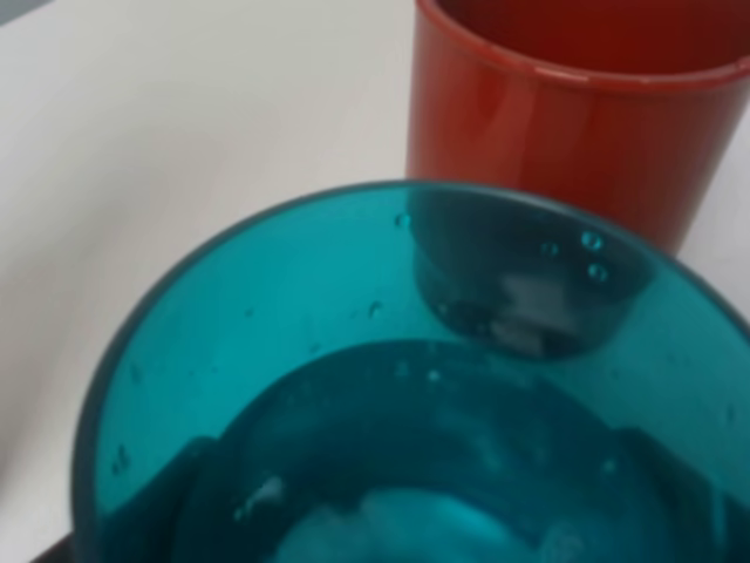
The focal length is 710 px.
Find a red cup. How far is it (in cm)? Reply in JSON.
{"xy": [563, 130], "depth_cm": 14.1}
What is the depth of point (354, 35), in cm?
32.1
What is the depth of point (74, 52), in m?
0.30
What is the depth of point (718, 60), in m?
0.18
